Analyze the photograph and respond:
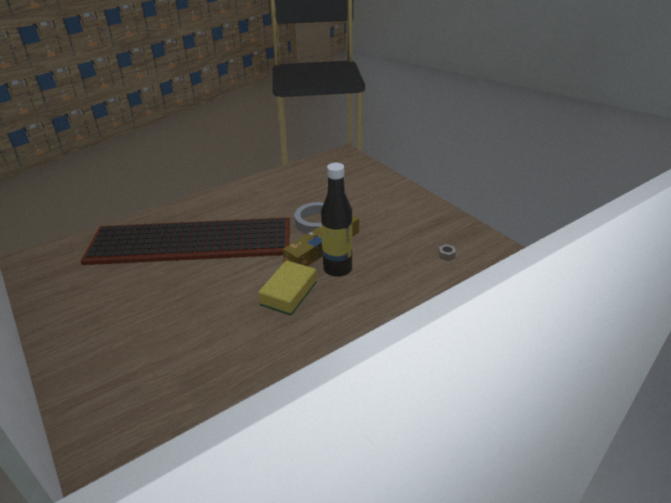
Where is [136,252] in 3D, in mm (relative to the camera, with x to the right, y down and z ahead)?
(-420, 3, 1079)

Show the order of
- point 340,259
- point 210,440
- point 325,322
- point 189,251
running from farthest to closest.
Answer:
point 189,251 → point 340,259 → point 325,322 → point 210,440

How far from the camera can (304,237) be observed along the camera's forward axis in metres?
1.073

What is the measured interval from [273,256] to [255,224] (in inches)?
4.32

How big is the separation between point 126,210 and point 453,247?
1855mm

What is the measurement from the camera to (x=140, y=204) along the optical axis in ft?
8.121

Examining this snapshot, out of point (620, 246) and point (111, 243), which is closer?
point (620, 246)

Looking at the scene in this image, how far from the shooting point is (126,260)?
107.2cm

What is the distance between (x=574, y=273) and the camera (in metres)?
0.513

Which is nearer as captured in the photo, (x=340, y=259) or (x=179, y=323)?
(x=179, y=323)

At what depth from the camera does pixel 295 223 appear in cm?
116.9

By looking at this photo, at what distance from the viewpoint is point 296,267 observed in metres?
0.998

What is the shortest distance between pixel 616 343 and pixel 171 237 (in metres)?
0.873

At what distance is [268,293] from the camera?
3.081ft

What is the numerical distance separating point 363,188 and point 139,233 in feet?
1.802

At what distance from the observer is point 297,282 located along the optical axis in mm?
962

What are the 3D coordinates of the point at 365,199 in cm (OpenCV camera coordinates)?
(7.3, -12.7, 126.3)
